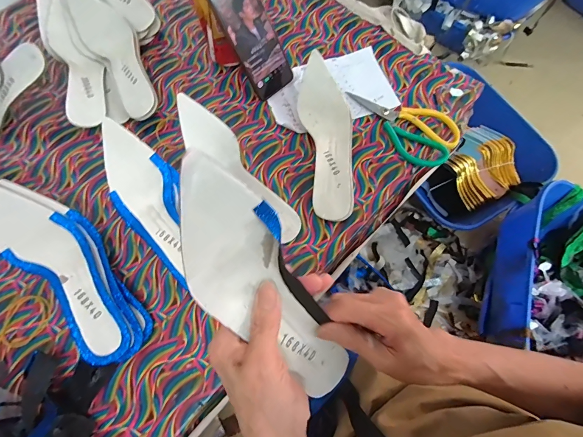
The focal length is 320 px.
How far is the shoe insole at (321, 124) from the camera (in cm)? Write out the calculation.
Edge pixels: (314, 49), (343, 221)
Real size ≈ 25.6 cm
Apparent size = √((343 - 314)² + (221 - 49)²) = 174 px
Depth = focal length · real size / apparent size = 320 · 25.6 / 174 = 47.1 cm
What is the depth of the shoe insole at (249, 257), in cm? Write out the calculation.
Edge pixels: (188, 149), (314, 397)
Real size ≈ 21.3 cm
Apparent size = √((314 - 188)² + (397 - 149)²) = 278 px
Depth = focal length · real size / apparent size = 320 · 21.3 / 278 = 24.5 cm
